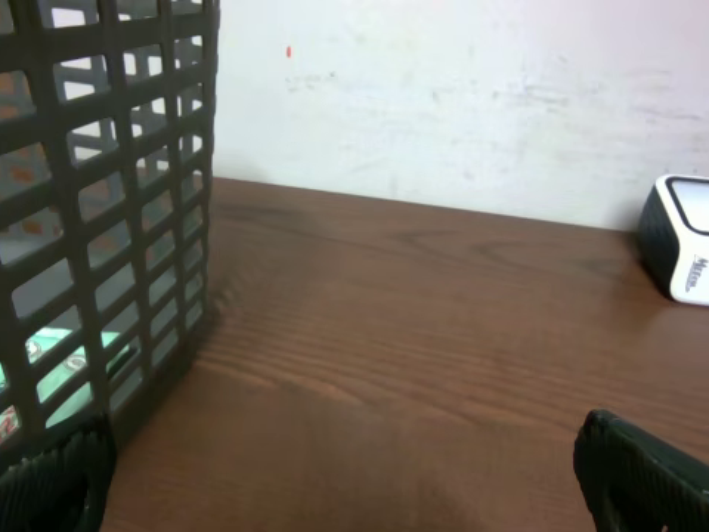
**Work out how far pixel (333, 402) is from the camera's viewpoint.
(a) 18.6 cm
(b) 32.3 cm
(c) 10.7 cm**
b

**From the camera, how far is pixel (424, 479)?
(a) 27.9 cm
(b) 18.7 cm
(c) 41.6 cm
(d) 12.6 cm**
a

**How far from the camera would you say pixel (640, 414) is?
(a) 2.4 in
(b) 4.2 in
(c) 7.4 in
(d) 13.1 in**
d

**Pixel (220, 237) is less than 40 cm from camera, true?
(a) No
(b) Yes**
a

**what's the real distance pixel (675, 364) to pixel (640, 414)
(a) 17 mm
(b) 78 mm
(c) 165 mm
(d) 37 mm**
b

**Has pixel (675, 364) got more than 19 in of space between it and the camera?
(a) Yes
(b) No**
b

